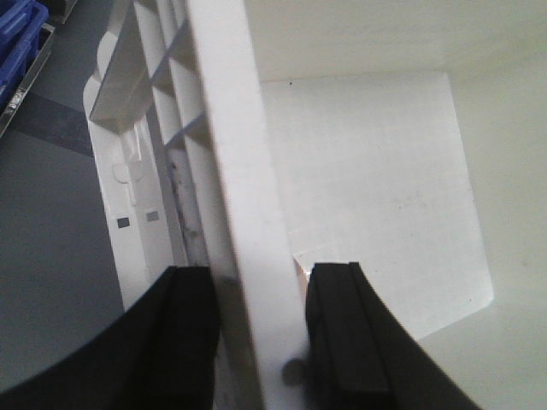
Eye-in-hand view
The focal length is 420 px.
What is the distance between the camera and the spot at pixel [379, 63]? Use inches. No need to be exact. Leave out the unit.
15

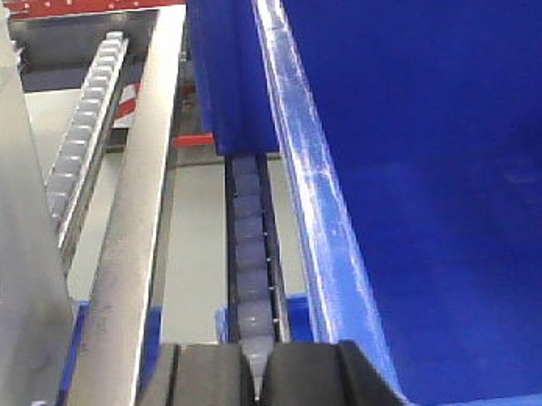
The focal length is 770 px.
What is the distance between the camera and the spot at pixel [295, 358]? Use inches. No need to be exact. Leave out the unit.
4

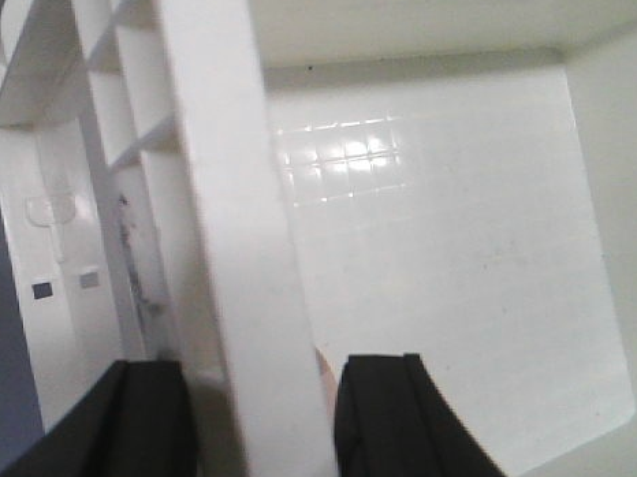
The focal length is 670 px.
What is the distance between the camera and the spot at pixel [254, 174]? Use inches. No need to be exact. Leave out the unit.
4

